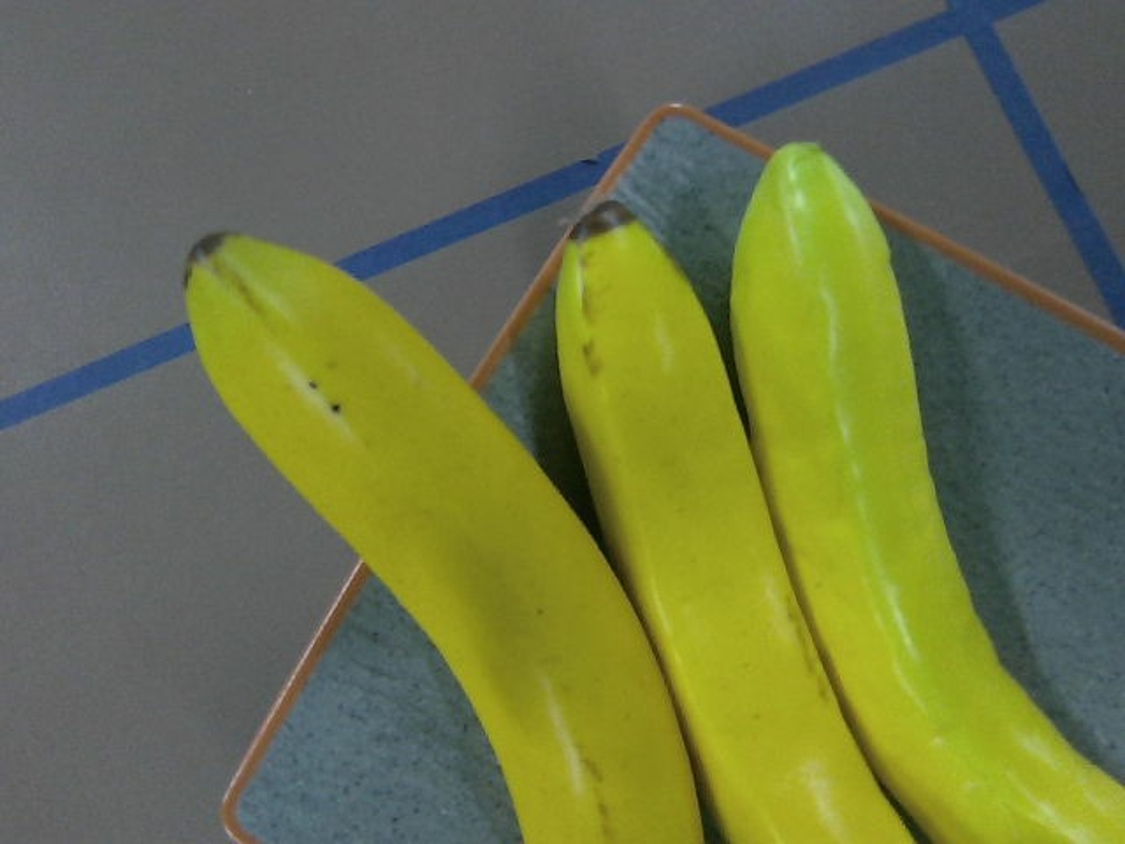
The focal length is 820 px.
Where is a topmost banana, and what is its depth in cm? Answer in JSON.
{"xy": [361, 414], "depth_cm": 15.3}
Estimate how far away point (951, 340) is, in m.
0.21
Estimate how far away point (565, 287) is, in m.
0.19
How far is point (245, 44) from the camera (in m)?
0.31
